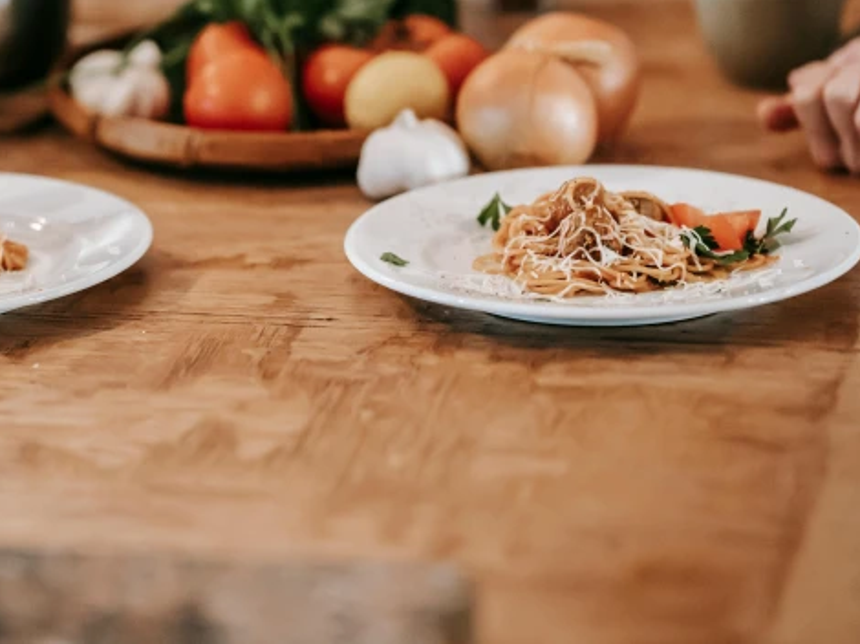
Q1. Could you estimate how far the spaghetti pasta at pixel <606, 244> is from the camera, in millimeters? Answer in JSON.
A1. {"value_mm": 1298}

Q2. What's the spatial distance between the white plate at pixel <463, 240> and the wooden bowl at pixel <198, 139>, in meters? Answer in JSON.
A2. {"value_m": 0.214}

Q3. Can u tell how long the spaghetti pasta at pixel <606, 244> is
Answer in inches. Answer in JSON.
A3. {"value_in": 5.7}

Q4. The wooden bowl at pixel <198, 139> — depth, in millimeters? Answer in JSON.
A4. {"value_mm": 1494}

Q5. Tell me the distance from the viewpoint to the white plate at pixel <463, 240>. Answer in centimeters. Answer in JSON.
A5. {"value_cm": 135.3}

